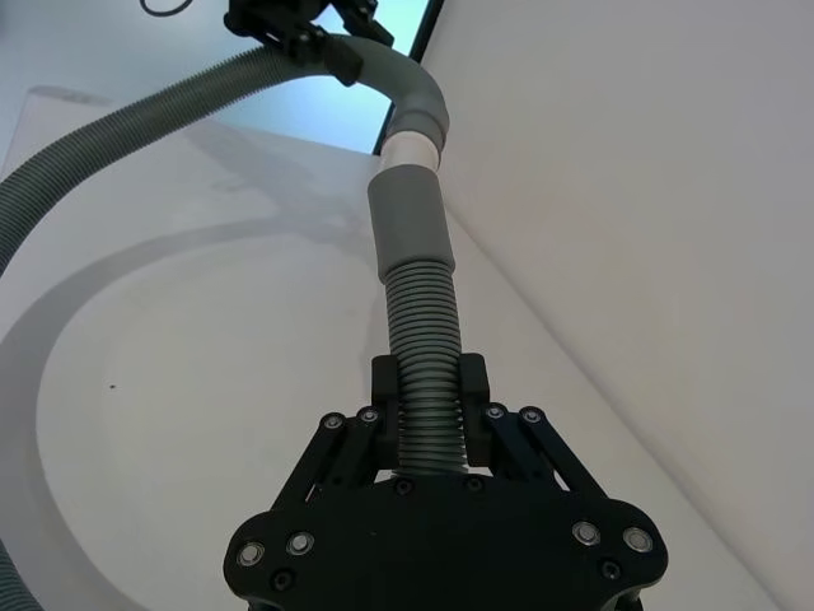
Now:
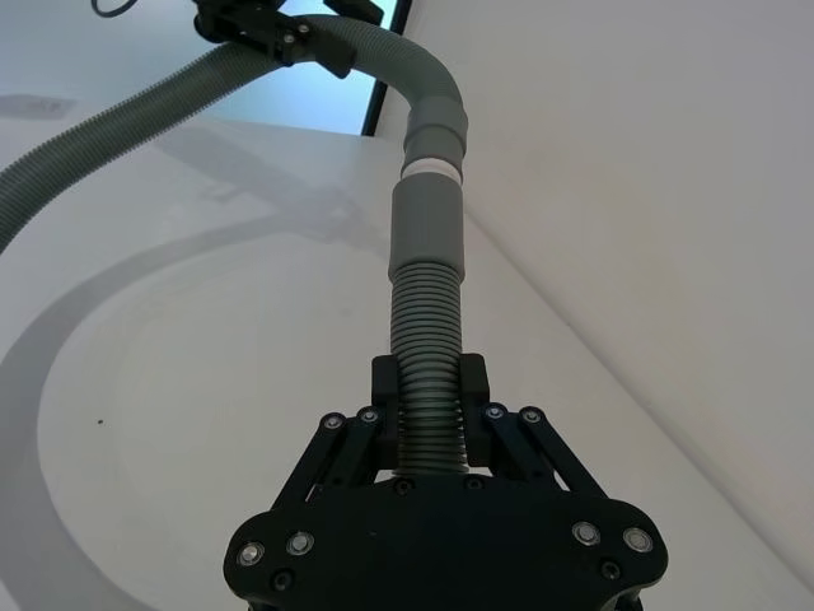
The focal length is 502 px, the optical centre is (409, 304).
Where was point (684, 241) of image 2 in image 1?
[678, 266]
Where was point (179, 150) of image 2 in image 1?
[202, 152]
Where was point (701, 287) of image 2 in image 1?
[692, 309]
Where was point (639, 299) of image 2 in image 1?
[632, 320]
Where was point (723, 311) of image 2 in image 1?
[711, 333]
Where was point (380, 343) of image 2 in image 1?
[384, 342]
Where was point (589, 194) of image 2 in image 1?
[590, 219]
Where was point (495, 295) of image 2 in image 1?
[495, 310]
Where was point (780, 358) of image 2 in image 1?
[763, 378]
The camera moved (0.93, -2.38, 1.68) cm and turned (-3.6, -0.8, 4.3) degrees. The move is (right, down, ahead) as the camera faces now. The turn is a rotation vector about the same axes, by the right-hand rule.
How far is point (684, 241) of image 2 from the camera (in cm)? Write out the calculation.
In image 1: (678, 266)
Lens distortion: small
With the camera's turn undone = (678, 266) rotated by (3.6, 0.8, -4.3) degrees = (684, 213)
Shift in y = 213 - 241 = -28 px
Pixels from centre = 213 - 304 = -91 px
Depth = (focal length * move down - pixels from centre * move ahead) / shift = (502 * (-2.38) - (-91) * 1.68) / (-28) = (-1194.76 - (-152.88)) / (-28) = -1041.88 / (-28) = 37.2 cm
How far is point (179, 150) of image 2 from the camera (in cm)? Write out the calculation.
In image 1: (202, 152)
Lens distortion: small
With the camera's turn undone = (202, 152) rotated by (3.6, 0.8, -4.3) degrees = (194, 134)
Shift in y = 134 - 150 = -16 px
Pixels from centre = 134 - 304 = -170 px
Depth = (focal length * move down - pixels from centre * move ahead) / shift = (502 * (-2.38) - (-170) * 1.68) / (-16) = (-1194.76 - (-285.6)) / (-16) = -909.16 / (-16) = 56.8 cm
